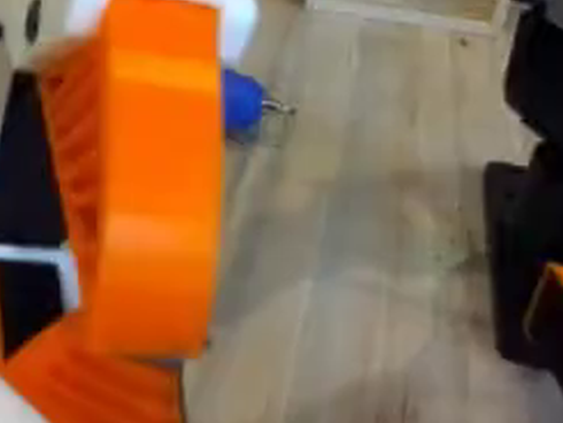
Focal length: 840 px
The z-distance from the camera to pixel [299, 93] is 677 millimeters.
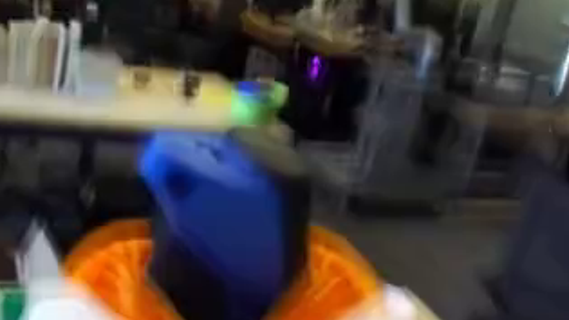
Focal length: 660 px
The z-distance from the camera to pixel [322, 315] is 164 millimeters.
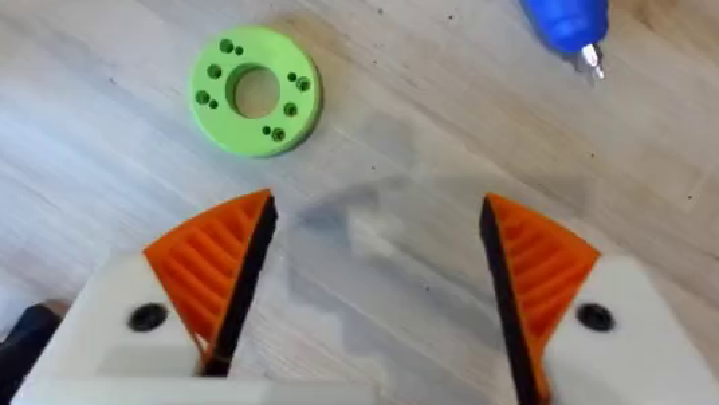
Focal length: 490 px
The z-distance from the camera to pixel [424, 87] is 351 millimeters.
